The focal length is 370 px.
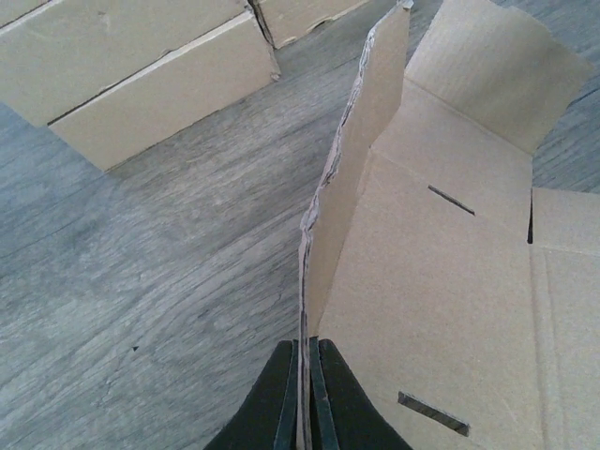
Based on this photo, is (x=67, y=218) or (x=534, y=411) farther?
(x=67, y=218)

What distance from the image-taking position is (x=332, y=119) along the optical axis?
286mm

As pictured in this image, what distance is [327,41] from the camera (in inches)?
13.02

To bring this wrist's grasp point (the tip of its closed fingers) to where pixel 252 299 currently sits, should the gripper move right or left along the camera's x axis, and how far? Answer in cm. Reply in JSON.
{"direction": "left", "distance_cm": 3.3}

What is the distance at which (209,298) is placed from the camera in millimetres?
243

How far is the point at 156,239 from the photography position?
278 millimetres

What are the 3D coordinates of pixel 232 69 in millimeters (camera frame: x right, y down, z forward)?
(-58, -130, 301)

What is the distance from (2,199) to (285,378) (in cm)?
41.1

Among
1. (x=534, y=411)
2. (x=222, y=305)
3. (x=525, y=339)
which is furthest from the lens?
(x=222, y=305)

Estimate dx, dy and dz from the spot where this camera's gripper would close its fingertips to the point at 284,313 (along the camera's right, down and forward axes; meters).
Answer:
(-0.012, 0.017, 0.129)

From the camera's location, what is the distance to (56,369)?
0.249 meters

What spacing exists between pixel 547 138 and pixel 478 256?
10.2 centimetres

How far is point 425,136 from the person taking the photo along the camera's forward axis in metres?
0.211

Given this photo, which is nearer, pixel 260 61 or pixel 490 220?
pixel 490 220

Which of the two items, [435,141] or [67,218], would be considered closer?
[435,141]

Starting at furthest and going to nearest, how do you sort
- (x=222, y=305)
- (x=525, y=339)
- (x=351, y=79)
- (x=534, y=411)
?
(x=351, y=79) → (x=222, y=305) → (x=525, y=339) → (x=534, y=411)

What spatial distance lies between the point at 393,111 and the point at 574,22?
0.609 ft

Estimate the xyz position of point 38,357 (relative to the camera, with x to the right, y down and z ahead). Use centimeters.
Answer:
(-18.8, 9.2, 25.8)

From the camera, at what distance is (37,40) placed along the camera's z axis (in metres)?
0.233

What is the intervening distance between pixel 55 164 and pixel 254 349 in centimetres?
28.8

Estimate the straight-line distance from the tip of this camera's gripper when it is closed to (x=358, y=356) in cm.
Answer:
5.1

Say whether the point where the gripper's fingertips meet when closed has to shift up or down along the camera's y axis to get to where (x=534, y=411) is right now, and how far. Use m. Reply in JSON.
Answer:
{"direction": "down", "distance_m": 0.046}

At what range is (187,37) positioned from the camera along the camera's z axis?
271 mm

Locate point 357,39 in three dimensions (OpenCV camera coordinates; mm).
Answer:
(47, -166, 321)

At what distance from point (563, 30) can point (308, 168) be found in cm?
21.1

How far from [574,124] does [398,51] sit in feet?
0.453

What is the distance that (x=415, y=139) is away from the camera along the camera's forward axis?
0.679ft
